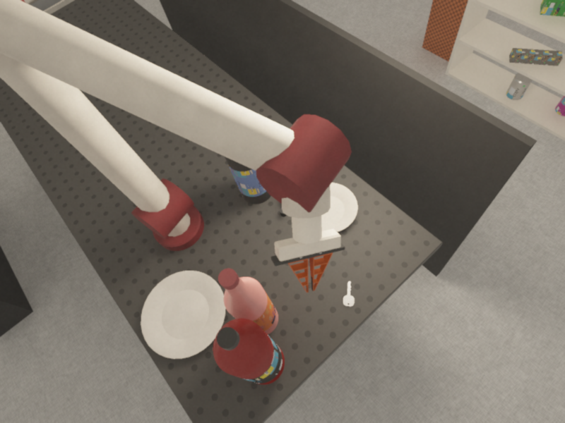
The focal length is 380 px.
How much distance separates the camera from the bottle at (248, 300)? (in cm) Leave out the unit.

65.0

Could you figure out which of the surface at (193, 212) and the surface at (317, 209) is farther away?

surface at (193, 212)

Length of the straight line joining the bottle at (248, 300) and the key at (348, 297)? (in cm) Leave out the unit.

28.8

Could you check if the key at (348, 297) is closer to the camera than 100 cm? (yes/no)

Yes

Which one's nearer, the surface at (71, 31) or the surface at (283, 323)?

surface at (71, 31)

Which one is closer to the lens, the surface at (237, 407) or the surface at (325, 216), in this image?

surface at (237, 407)

